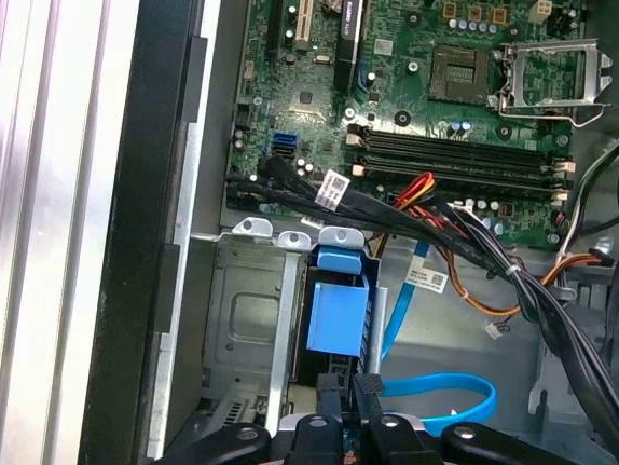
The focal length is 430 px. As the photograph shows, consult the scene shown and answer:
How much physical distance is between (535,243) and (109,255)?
0.283 metres

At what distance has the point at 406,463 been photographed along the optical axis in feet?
0.296

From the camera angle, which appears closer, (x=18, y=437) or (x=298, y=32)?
(x=298, y=32)

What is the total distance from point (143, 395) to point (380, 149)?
0.705 feet

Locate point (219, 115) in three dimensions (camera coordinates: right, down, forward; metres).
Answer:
(-0.054, -0.071, 0.260)

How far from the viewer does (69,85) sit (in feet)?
1.079

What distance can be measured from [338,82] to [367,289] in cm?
16.3

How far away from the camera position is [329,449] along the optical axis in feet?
0.322

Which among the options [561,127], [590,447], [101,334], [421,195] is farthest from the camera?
[561,127]

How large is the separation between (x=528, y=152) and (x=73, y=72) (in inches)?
13.61

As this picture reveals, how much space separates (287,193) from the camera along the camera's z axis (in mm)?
252

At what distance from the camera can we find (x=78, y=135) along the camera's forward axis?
32.8cm

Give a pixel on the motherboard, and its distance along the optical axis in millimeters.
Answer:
(451, 94), 307 millimeters

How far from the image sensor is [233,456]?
98mm

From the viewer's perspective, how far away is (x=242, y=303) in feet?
1.048

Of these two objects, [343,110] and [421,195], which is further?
[343,110]

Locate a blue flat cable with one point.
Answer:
(442, 381)

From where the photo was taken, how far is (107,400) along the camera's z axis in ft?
0.484

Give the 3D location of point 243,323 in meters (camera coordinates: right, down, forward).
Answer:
(-0.049, 0.067, 0.319)
